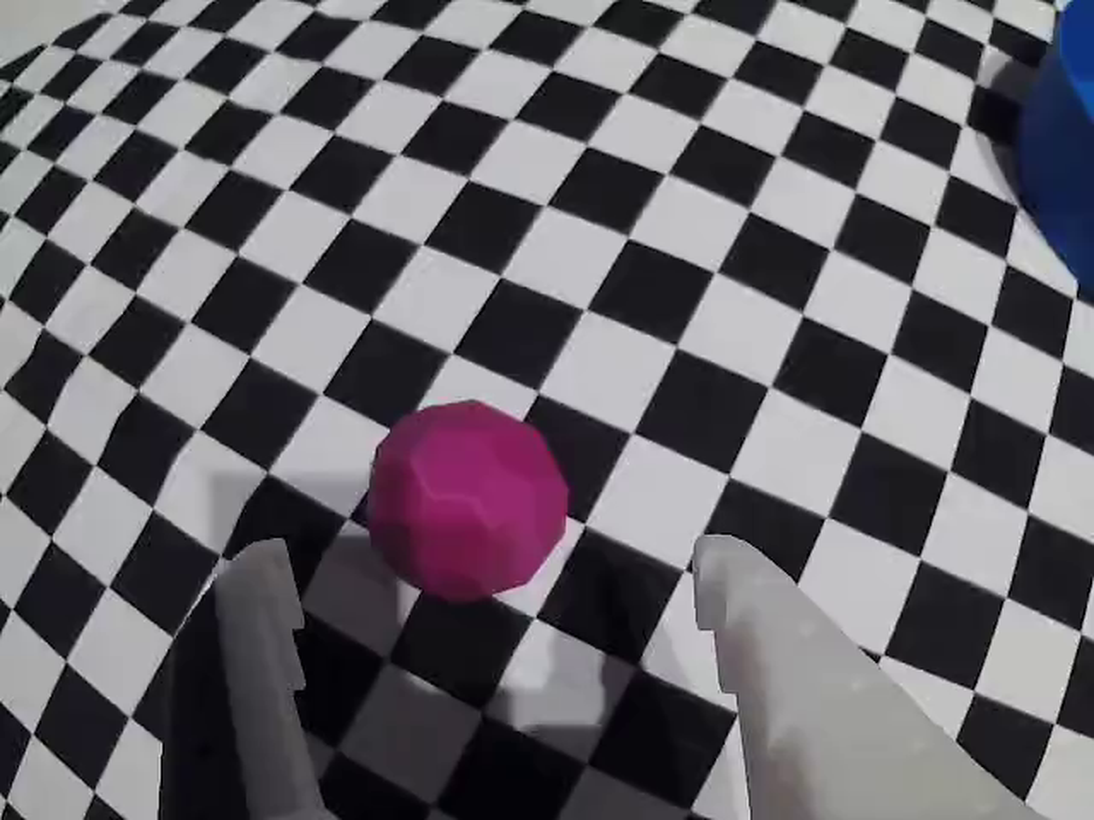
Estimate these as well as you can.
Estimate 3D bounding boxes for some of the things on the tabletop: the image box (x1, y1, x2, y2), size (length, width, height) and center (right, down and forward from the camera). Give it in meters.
1. magenta faceted ball: [368, 401, 568, 601]; [0.031, 0.030, 0.031]; [-0.013, 0.018, 0.158] m

